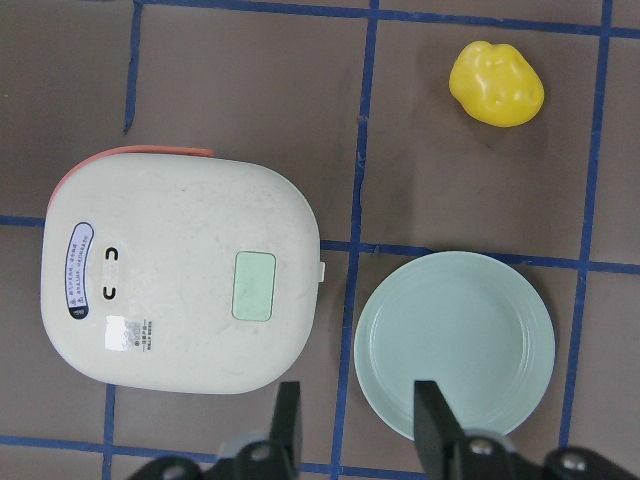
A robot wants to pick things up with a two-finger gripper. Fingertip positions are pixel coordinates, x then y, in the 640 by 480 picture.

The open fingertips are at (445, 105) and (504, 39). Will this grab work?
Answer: Yes

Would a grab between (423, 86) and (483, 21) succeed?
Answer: No

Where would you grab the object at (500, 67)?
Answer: [[450, 107], [503, 43]]

